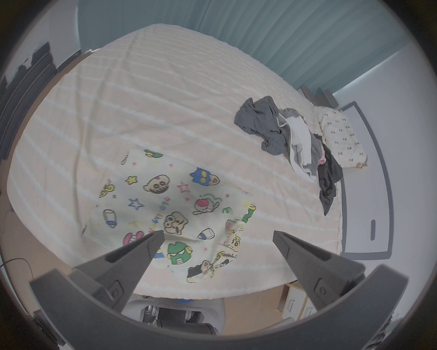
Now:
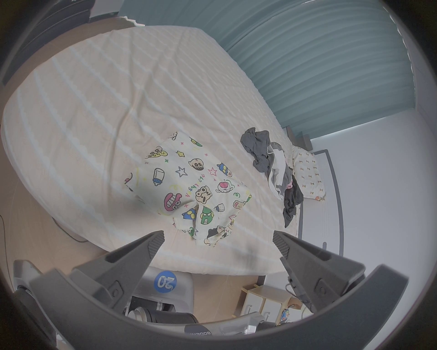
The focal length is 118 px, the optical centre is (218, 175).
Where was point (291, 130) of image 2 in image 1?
[308, 89]
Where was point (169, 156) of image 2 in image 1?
[117, 189]
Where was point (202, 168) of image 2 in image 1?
[166, 188]
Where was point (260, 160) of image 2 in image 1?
[270, 139]
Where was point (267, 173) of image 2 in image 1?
[286, 153]
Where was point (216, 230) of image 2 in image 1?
[199, 267]
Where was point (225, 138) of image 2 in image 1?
[207, 127]
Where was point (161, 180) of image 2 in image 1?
[115, 221]
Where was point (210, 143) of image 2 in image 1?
[183, 144]
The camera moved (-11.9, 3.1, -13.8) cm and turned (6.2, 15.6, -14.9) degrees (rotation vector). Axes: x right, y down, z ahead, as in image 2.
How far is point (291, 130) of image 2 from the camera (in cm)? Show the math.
Same point in image 1: (308, 89)
Lens distortion: too large to triangulate
Depth by eye ≈ 158.5 cm
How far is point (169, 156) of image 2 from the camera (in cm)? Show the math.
Same point in image 1: (117, 189)
Lens distortion: too large to triangulate
Depth by eye ≈ 26.1 cm
